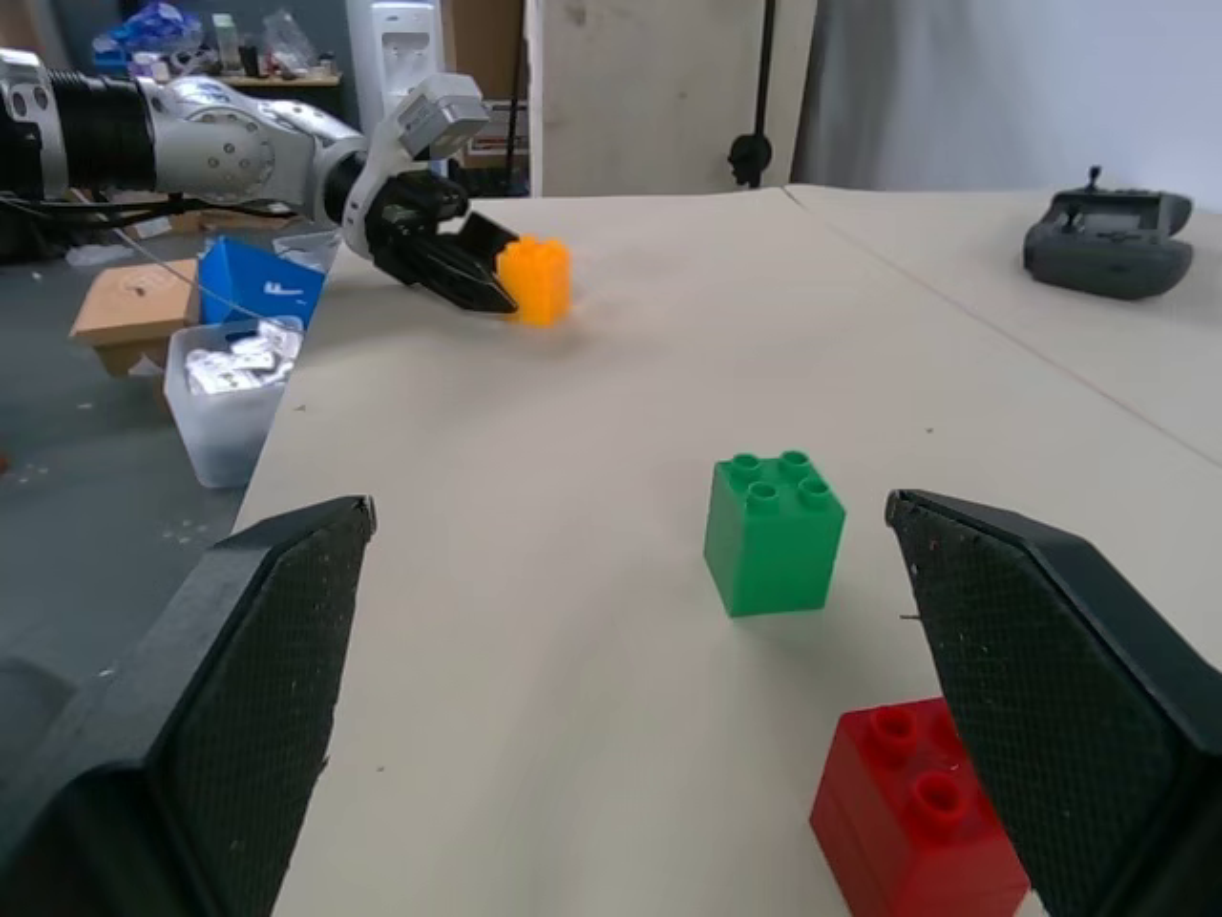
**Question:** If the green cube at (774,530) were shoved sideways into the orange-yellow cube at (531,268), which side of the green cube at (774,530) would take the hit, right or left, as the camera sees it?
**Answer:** left

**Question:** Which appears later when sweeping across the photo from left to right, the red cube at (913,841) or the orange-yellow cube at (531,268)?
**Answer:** the red cube

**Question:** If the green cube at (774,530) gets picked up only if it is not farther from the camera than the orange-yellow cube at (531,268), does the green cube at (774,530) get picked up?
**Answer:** yes

